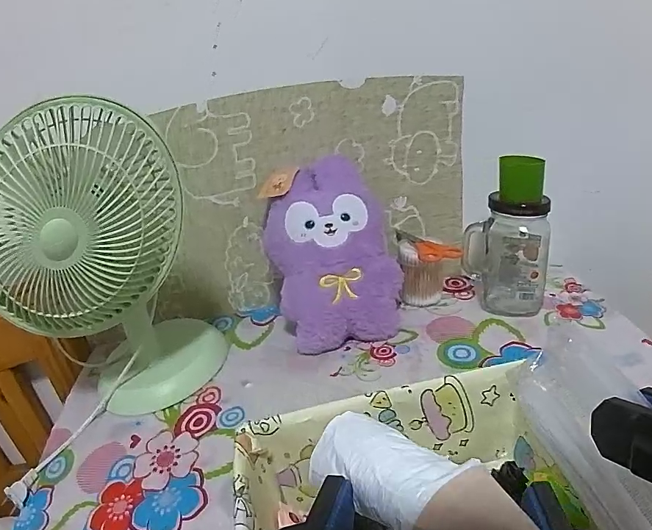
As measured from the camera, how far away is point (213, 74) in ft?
1.673

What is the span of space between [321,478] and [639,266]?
0.755m

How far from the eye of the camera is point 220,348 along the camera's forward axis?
518mm

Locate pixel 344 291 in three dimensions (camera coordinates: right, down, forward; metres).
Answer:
(0.019, 0.028, 0.476)

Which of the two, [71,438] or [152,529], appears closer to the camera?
[152,529]

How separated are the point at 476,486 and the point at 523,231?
1.398ft

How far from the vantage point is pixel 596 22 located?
1.652ft

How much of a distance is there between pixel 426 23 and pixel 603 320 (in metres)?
0.433

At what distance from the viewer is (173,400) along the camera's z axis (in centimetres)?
44.8

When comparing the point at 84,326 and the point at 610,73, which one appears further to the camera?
the point at 610,73

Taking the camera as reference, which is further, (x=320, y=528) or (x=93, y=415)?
(x=93, y=415)

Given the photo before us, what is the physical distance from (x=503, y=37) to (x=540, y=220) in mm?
263

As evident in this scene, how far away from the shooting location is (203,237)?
581mm

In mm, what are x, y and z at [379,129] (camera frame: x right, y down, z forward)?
(60, -172, 553)

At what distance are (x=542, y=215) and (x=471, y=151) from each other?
15.5cm

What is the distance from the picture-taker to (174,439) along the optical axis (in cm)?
39.7

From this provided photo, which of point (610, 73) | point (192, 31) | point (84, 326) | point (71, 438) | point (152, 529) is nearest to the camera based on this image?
point (152, 529)

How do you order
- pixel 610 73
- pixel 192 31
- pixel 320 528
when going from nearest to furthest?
pixel 320 528, pixel 192 31, pixel 610 73

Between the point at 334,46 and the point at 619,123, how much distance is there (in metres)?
0.426

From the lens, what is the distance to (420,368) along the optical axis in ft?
1.435

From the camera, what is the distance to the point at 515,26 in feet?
1.670

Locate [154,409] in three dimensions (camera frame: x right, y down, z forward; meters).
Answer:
(-0.188, 0.140, 0.441)

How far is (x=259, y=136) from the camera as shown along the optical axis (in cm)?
54.4
